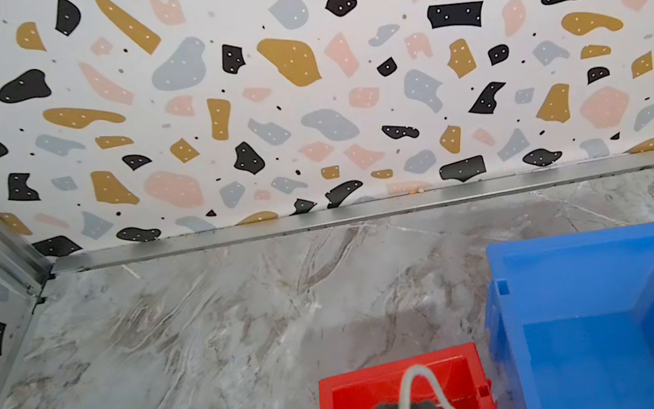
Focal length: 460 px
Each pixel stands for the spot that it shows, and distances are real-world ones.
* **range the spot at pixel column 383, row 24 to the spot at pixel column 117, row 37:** 22.0 cm.
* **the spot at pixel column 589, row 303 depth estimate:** 37.6 cm.
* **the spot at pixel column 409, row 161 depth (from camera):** 51.4 cm.
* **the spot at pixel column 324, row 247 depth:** 52.3 cm.
